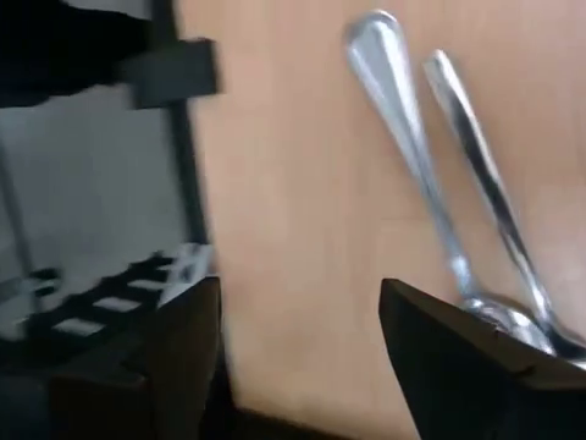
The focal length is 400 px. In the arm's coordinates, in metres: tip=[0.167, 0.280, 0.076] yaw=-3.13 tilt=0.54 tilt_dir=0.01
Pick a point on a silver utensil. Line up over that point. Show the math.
Silver utensil: pixel (571, 347)
Spot straight below the gripper: (379, 213)
Error right in the image ≈ 0.078 m
Error up in the image ≈ -0.040 m
Image right, in the arm's axes = (cos(yaw), sin(yaw)) = (cos(-3.13), sin(-3.13)) = (-1.000, -0.012)
Image up, in the arm's axes = (-sin(yaw), cos(yaw)) = (0.012, -1.000)
Move = error right × image right + error up × image up = 0.078 × (-1.000, -0.012) + (-0.040) × (0.012, -1.000) = (-0.078, 0.039) m
Target = tip + move = (0.167, 0.280) + (-0.078, 0.039) = (0.089, 0.319) m
Distance to move = √((-0.078)² + 0.039²) = 0.087 m
Lined up to begin with (within 0.02 m)? 0.087 ≥ 0.02, so no
